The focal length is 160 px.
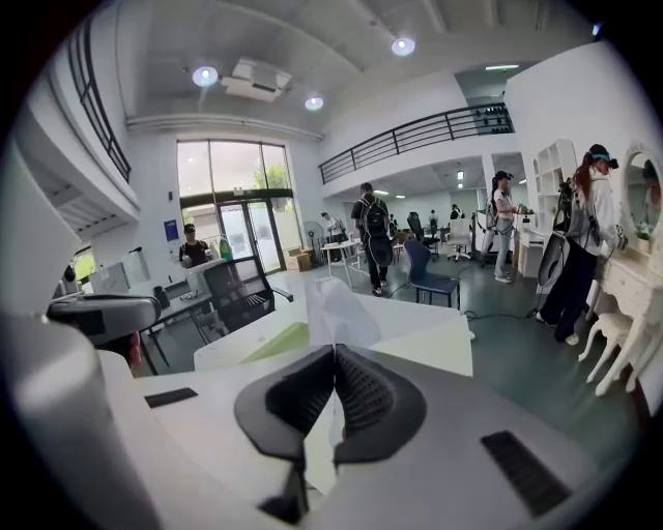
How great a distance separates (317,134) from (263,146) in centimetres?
228.7

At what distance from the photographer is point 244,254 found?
14.805ft

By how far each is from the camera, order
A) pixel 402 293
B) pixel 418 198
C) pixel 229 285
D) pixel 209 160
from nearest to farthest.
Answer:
1. pixel 229 285
2. pixel 402 293
3. pixel 209 160
4. pixel 418 198

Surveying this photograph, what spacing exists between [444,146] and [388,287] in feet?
13.602

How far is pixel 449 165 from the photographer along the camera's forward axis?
353.5 centimetres

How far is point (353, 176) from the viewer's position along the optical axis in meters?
5.126

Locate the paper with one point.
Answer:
(337,310)

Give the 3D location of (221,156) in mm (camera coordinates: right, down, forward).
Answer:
(-3463, -3389, 3566)

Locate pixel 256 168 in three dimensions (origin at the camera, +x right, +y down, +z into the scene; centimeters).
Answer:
(-265.5, -337.6, 446.3)

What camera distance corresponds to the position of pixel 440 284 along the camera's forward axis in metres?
1.425

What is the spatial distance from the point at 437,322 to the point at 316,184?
21.777ft

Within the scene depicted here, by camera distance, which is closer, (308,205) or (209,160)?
(209,160)

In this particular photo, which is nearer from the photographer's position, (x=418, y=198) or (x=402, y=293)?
(x=402, y=293)

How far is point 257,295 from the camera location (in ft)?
4.362

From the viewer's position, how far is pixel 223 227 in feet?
13.010

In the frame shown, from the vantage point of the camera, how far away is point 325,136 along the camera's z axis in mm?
5370

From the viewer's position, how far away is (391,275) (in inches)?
130.06

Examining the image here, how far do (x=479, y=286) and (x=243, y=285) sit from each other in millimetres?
3251
